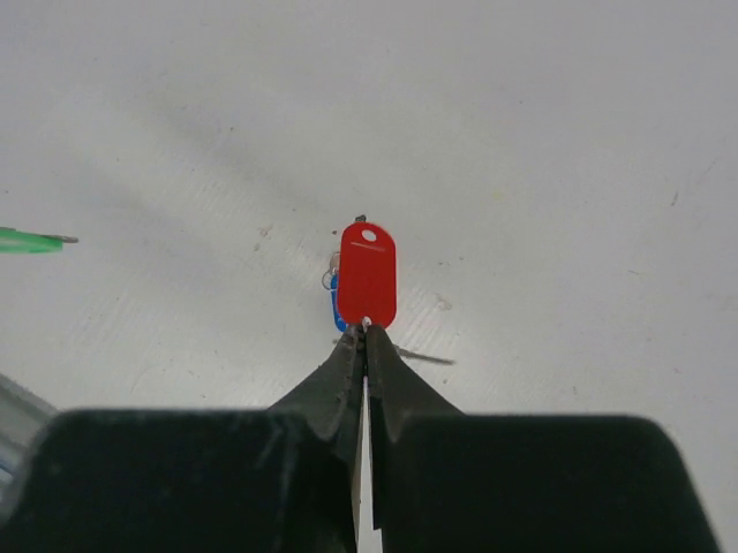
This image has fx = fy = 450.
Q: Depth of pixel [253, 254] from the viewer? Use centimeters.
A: The camera depth at pixel [253, 254] is 34.5 cm.
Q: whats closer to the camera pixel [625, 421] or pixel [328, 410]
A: Between pixel [625, 421] and pixel [328, 410], the one closer to the camera is pixel [625, 421].
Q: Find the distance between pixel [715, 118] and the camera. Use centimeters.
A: The camera depth at pixel [715, 118] is 36.1 cm.
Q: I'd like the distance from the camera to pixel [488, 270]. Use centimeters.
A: Along the camera's viewing axis, pixel [488, 270] is 35.6 cm out.
